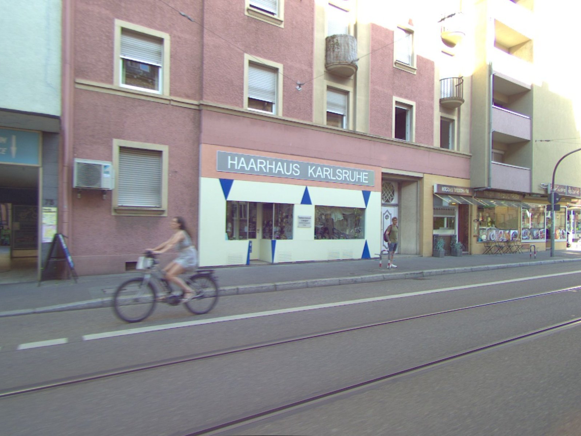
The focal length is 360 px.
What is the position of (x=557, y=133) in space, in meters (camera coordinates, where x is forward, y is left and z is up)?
(23.26, -16.55, 5.01)

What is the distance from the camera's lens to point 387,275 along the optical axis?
11.4 m

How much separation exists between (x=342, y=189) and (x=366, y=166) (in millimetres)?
1628

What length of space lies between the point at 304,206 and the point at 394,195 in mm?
5947

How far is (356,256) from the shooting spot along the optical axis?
14.6m

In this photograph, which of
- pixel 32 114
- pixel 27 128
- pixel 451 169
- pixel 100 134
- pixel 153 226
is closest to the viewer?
pixel 32 114

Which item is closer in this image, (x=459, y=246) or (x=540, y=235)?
(x=459, y=246)

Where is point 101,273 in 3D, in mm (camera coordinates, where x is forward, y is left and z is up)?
(9311, 5079, -1424)

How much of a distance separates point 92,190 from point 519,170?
2146 cm

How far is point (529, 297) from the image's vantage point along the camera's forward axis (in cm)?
766

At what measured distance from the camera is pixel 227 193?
1138cm

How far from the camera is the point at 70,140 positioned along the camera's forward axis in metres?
9.02

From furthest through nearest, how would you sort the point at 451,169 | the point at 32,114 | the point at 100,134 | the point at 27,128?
the point at 451,169 → the point at 100,134 → the point at 27,128 → the point at 32,114

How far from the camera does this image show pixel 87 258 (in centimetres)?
922

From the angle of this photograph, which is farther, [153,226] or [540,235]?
[540,235]

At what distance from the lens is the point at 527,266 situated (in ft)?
47.2

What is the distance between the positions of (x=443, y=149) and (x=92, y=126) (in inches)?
604

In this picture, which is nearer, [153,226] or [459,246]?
[153,226]

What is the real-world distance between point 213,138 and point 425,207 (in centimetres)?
1073

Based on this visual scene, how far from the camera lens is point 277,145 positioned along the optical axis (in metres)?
12.5

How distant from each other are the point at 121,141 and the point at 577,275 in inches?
543

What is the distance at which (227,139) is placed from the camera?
11.4m

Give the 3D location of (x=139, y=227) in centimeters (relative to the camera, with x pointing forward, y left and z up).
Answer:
(1002, 432, -25)
